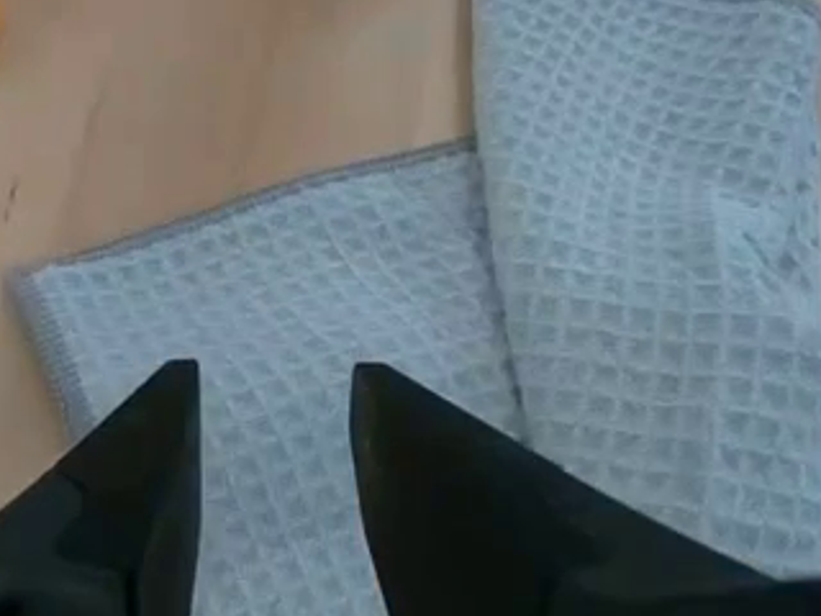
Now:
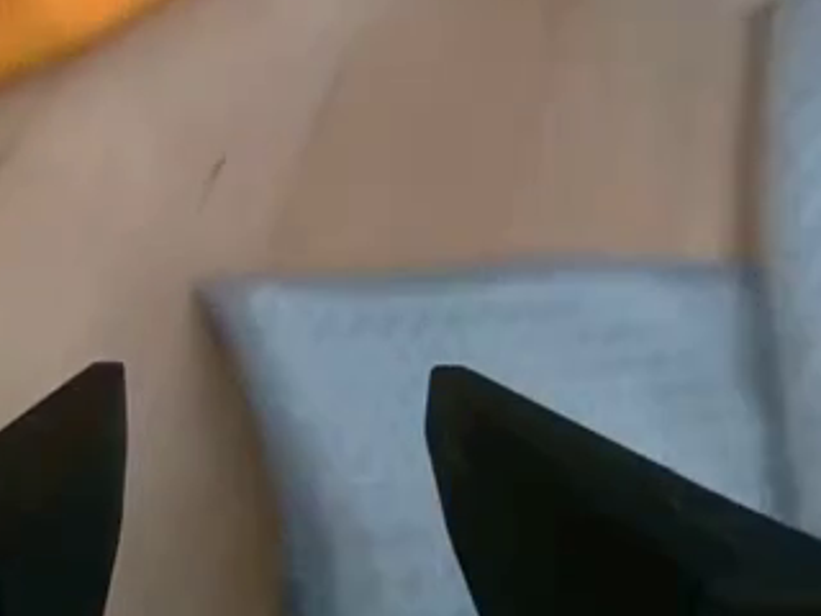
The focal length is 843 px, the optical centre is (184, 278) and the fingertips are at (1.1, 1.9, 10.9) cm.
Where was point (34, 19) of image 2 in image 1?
out of view
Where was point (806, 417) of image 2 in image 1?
[516, 266]
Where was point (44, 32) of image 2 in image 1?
out of view
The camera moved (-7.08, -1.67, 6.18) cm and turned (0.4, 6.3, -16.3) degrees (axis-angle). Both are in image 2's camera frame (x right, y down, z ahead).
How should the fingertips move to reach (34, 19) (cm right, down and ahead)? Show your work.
Match in image 1: out of view, so can't triangulate
Depth ≈ 15.2 cm
Right of the camera = (x - centre x) * depth / focal length = (34 - 184) * 15.2 / 843 = -2.7 cm
Down from the camera = (y - centre y) * depth / focal length = (19 - 278) * 15.2 / 843 = -4.7 cm
Offset = (right, down, depth) - fingertips = (-2.7, -4.7, 15.2) - (1.1, 1.9, 10.9) = (-3.8, -6.6, 4.3) cm
Between the fingers? no
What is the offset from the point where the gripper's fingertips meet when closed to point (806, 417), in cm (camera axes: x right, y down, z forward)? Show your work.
Match in image 1: (516, 266)
Lens distortion: small
Without the rotation = (516, 266) rotated by (-0.4, -6.3, 16.3) degrees = (404, 350)
Parallax in x = 404 - 806 = -402 px
Pixels from centre = 404 - 184 = 220 px
Depth = (focal length * move right - pixels from centre * move ahead) / parallax = (843 * (-7.08) - 220 * 6.18) / (-402) = (-5968.44 - 1359.6) / (-402) = -7328.04 / (-402) = 18.2 cm
Right of the camera ≈ 13.6 cm
Down from the camera ≈ 3.0 cm
Offset = (right, down, depth) - fingertips = (13.6, 3.0, 18.2) - (1.1, 1.9, 10.9) = (12.5, 1.1, 7.3) cm
Between the fingers? no
